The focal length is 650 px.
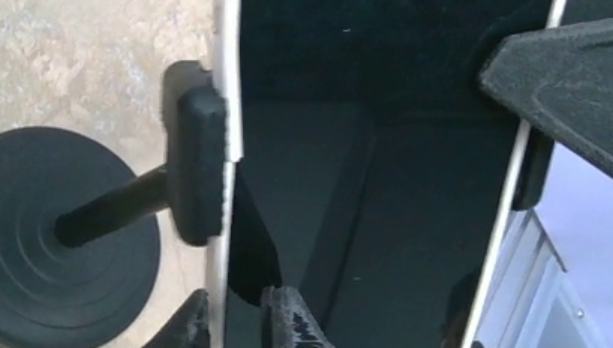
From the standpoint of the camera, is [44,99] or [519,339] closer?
[44,99]

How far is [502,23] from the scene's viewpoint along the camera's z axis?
0.442ft

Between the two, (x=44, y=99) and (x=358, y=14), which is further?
(x=44, y=99)

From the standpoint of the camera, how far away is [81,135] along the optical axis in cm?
32.9

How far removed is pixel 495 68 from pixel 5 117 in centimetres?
26.0

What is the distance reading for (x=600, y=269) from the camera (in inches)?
26.39

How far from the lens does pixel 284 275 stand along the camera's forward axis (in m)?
0.151

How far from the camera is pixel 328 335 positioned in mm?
161

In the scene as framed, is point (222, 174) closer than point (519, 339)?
Yes

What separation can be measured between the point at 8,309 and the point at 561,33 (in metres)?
0.247

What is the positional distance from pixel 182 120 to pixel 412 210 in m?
0.060

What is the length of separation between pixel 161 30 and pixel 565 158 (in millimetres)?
416

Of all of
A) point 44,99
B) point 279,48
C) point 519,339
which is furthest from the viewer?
point 519,339

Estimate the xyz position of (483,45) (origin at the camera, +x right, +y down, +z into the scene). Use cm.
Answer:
(3.7, -2.7, 13.6)

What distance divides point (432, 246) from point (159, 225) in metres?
0.234

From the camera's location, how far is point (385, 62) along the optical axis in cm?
13.2

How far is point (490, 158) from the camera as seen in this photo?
14.8cm

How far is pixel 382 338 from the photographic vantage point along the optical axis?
0.165 m

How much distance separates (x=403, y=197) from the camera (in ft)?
0.487

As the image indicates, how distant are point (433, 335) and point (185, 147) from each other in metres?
0.088

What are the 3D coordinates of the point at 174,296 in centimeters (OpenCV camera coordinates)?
(-7.3, 6.8, 35.2)

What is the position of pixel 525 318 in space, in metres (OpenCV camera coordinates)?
(0.204, 0.135, 0.605)

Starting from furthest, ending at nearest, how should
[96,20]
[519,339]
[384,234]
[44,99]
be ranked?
[519,339] → [96,20] → [44,99] → [384,234]
